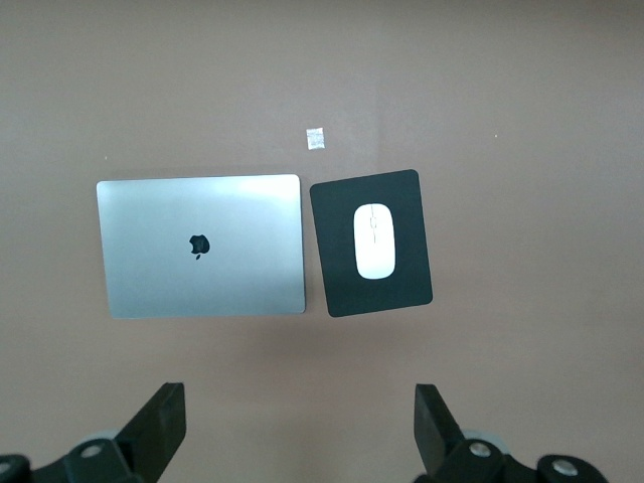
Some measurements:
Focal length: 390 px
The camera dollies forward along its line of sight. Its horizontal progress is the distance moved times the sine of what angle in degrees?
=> ~7 deg.
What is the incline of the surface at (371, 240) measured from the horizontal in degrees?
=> ~0 deg.
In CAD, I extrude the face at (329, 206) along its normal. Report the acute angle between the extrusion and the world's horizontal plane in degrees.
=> ~90 deg.
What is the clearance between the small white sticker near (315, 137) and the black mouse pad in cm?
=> ~4.8cm.
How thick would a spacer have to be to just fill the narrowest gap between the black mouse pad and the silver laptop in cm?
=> ~1.7cm.
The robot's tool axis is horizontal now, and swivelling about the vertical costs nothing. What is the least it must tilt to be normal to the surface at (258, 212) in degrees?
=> ~89 deg.
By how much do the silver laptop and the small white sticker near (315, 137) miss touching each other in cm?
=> ~4.5cm.
